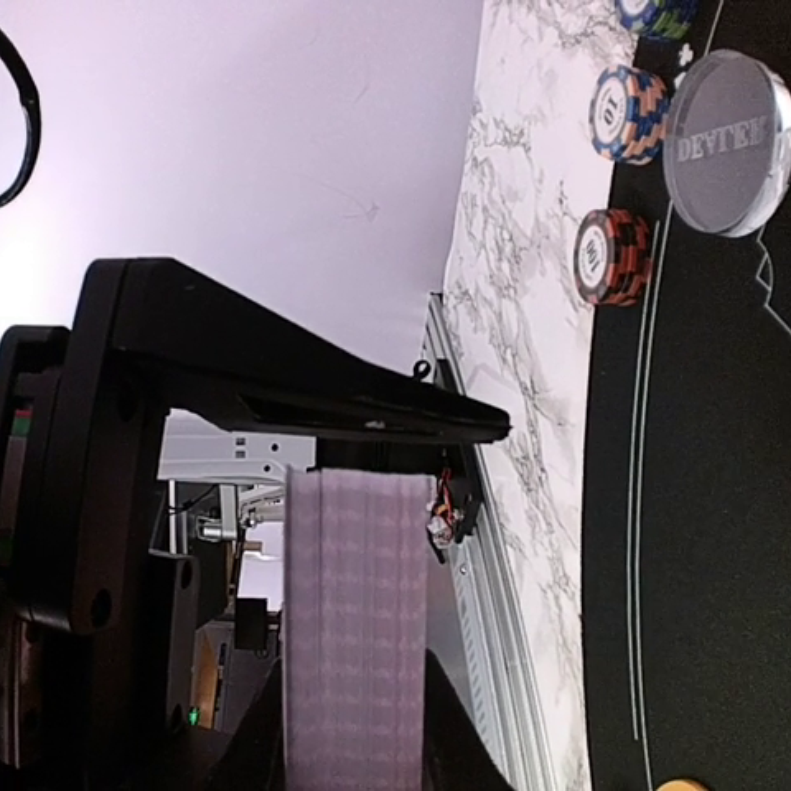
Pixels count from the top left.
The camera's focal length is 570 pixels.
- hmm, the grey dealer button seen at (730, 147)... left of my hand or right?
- Right
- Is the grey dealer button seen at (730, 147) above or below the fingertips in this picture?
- Above
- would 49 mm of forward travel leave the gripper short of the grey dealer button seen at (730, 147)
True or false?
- True
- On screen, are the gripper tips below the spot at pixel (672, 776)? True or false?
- False
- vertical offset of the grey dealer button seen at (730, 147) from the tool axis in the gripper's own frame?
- Up: 95 mm
